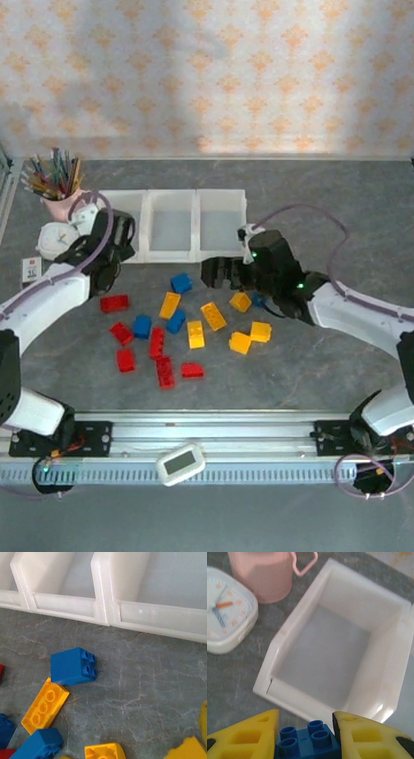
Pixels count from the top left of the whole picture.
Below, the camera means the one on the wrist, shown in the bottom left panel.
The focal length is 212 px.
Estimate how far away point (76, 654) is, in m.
0.22
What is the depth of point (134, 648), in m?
0.23
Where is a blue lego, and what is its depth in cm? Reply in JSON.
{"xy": [73, 666], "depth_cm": 22.0}
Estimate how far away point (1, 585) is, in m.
0.36
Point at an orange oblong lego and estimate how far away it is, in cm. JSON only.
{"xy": [44, 705], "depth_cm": 25.0}
